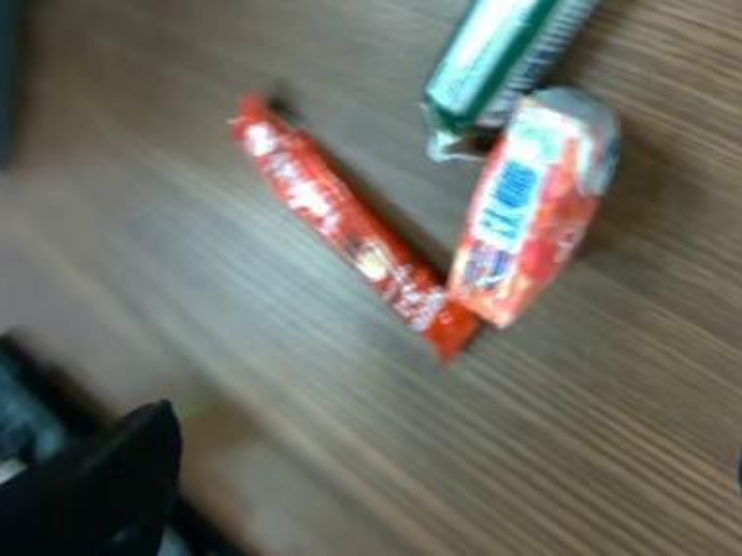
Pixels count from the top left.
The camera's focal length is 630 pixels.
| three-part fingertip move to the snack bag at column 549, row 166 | right: 2.6 centimetres, then up: 0.5 centimetres, then forward: 10.1 centimetres |
